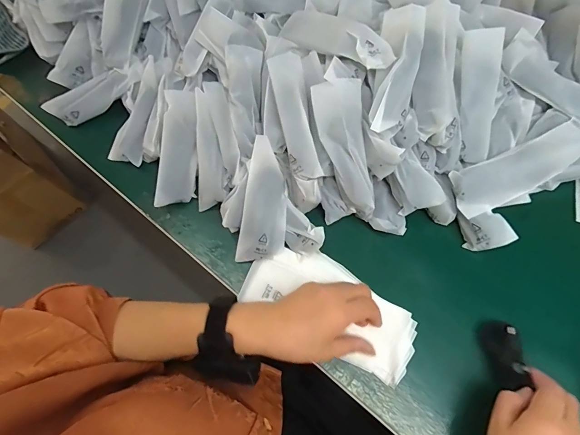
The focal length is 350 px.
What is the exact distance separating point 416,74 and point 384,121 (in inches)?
2.81

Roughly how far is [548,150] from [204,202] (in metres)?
0.422

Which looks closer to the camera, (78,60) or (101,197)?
(78,60)

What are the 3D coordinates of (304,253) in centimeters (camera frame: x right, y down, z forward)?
(1.8, 4.5, 43.5)

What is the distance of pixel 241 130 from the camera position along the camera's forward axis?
1.480ft

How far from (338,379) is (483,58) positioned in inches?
15.64

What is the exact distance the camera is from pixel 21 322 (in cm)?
29.8

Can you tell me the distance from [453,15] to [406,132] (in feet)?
0.474

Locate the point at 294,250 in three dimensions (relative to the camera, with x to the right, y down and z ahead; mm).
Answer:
(6, 41, 436)

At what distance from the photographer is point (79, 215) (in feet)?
4.479

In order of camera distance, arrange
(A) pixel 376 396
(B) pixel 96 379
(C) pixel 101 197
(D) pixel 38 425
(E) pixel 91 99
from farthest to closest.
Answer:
(C) pixel 101 197, (E) pixel 91 99, (A) pixel 376 396, (B) pixel 96 379, (D) pixel 38 425

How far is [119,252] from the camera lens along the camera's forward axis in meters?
0.997

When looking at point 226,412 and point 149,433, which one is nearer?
point 149,433

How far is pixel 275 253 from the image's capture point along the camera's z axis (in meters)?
0.435

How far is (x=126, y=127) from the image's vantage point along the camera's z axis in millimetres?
492

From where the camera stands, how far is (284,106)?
1.365 feet

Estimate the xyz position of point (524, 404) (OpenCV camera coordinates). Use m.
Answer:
(0.216, 0.172, 0.320)

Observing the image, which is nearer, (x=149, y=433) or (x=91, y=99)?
(x=149, y=433)

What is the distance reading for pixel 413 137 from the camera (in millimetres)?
408

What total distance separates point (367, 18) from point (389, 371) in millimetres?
433

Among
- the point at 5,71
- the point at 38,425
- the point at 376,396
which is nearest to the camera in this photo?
the point at 38,425

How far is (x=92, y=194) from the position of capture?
57.54 inches

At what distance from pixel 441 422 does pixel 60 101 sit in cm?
65.3
